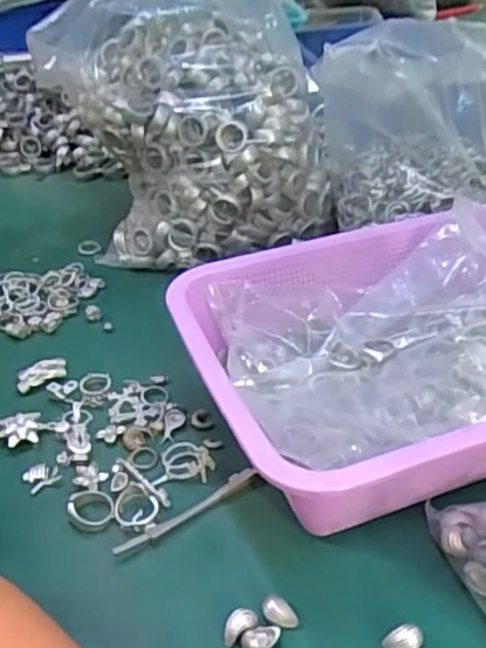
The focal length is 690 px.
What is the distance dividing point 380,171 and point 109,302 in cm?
26.6

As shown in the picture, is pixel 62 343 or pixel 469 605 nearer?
pixel 469 605

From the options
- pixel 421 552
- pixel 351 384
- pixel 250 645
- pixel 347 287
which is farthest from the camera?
pixel 347 287

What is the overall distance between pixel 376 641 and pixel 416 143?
0.46 meters

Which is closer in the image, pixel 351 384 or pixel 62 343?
pixel 351 384

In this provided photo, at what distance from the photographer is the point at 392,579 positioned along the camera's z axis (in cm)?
36.4

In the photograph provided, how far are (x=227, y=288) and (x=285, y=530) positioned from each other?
0.17 meters

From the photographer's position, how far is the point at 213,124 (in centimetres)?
55.6

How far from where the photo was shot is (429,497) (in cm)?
40.1

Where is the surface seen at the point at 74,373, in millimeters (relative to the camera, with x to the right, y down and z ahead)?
(-126, 37, 516)

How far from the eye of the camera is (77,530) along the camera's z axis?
15.75 inches

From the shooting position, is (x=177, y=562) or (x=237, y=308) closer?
(x=177, y=562)

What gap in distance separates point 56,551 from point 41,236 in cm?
38.2

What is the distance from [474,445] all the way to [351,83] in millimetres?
358

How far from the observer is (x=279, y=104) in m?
0.56

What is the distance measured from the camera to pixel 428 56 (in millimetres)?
577

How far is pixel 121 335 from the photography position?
1.849 feet

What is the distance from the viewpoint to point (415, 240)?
20.66 inches

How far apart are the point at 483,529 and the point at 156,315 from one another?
1.046 ft

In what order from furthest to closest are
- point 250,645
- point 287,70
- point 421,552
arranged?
point 287,70 → point 421,552 → point 250,645

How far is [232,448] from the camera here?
45.2 centimetres

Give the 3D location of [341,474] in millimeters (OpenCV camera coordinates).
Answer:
(47, 71, 324)

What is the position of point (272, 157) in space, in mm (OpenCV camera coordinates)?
(24, -136, 565)
